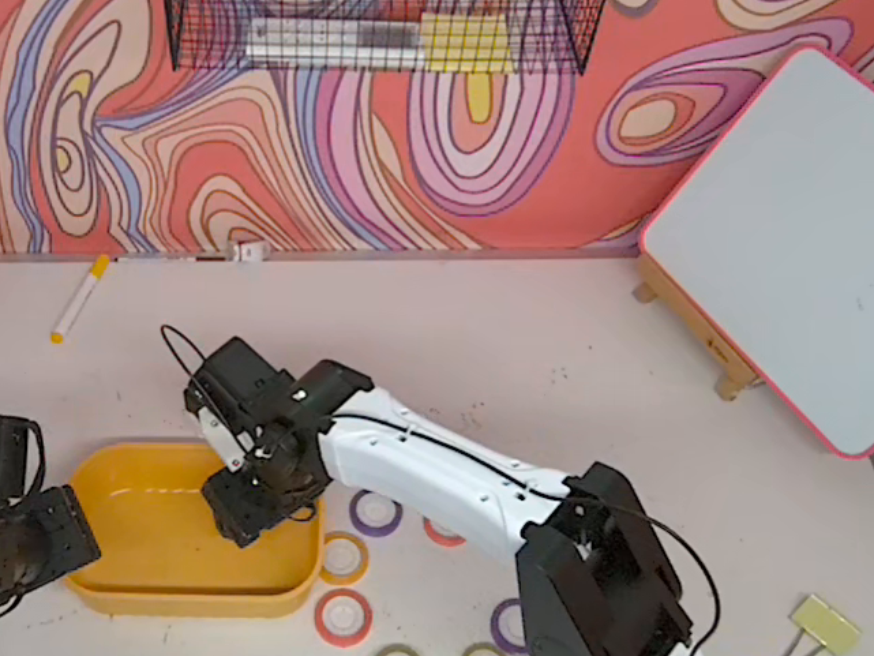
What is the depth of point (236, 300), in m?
1.190
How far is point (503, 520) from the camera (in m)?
0.618
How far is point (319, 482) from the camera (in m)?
0.738
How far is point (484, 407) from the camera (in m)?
1.096
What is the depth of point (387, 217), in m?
1.232
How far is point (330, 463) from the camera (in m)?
0.719
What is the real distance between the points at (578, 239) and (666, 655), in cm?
71.6
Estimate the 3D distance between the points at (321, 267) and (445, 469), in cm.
61.2
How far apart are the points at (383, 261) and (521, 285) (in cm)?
17.5
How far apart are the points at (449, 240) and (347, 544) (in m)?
0.456
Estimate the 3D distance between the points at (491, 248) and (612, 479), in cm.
67.1
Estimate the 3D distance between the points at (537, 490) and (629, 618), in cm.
9.6
